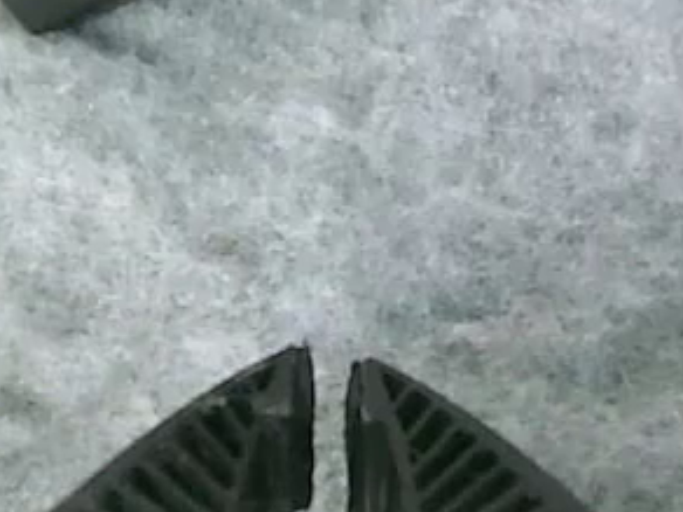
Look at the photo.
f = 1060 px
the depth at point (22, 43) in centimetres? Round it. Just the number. 16
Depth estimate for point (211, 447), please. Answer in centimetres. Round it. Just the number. 11
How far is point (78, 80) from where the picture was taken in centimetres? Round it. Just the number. 16
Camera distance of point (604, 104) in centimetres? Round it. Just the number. 15
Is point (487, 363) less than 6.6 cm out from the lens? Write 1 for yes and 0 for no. 0
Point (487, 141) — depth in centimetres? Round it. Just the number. 15
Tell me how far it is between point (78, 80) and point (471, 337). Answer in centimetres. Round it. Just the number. 7
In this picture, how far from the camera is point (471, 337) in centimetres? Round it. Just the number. 15
